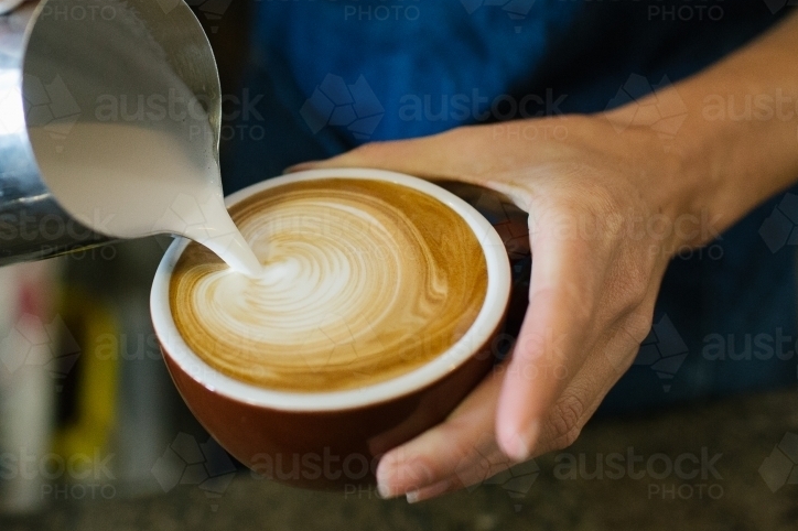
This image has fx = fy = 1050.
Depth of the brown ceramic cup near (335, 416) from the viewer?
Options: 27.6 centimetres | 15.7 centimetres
27.6 centimetres
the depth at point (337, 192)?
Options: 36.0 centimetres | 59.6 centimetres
36.0 centimetres
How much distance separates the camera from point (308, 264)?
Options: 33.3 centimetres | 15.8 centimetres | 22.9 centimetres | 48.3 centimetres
33.3 centimetres
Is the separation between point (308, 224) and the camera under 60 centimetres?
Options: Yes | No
Yes
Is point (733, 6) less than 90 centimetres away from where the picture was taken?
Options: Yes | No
Yes
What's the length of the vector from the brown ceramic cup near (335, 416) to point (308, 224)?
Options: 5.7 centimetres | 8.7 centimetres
8.7 centimetres
